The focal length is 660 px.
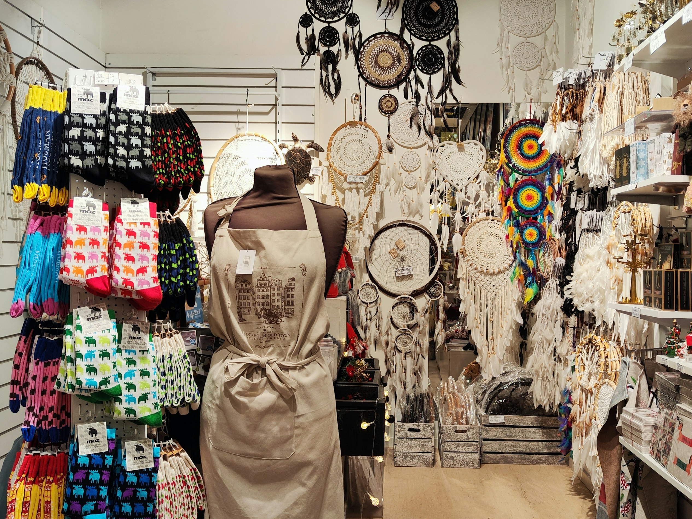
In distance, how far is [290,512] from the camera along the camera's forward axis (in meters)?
2.32

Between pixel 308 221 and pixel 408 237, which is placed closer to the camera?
pixel 308 221

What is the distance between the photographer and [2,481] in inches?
88.2

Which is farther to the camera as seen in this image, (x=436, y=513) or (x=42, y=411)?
(x=436, y=513)

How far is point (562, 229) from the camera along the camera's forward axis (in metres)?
4.02

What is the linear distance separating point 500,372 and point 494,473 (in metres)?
0.68

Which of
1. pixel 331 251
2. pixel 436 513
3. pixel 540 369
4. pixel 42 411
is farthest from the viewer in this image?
pixel 540 369

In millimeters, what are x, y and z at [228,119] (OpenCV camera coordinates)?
(-839, -1010, 4796)

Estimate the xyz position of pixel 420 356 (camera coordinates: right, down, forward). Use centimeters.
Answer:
(52, 68, 465)

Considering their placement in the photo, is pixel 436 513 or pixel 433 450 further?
pixel 433 450

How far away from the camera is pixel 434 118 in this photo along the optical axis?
4711 millimetres

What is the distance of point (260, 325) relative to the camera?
93.2 inches

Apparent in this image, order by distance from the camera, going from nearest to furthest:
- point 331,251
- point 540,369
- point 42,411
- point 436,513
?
point 42,411 → point 331,251 → point 436,513 → point 540,369

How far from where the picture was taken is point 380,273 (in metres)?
4.69

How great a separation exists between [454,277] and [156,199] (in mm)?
2712

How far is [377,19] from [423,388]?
2.68 m

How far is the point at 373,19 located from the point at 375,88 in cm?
51

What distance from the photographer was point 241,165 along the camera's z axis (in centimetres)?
452

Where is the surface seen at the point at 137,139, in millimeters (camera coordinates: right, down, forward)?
(-642, -373, 2084)

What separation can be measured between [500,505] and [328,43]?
327cm

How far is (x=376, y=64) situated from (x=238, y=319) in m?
2.92

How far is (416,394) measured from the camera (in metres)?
4.64

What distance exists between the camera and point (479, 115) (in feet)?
15.4
